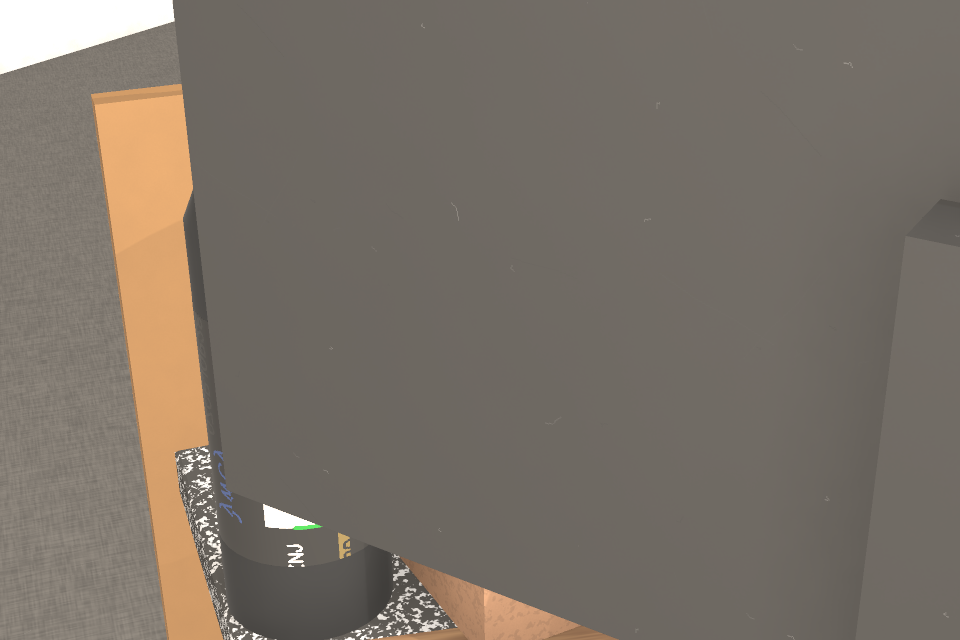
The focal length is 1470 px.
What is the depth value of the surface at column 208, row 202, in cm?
Roughly 47.9 centimetres.
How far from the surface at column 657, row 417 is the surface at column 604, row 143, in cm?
Roughly 8.0 centimetres.
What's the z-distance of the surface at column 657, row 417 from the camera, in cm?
Roughly 41.3 centimetres.
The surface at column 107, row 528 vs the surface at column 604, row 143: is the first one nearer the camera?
No.
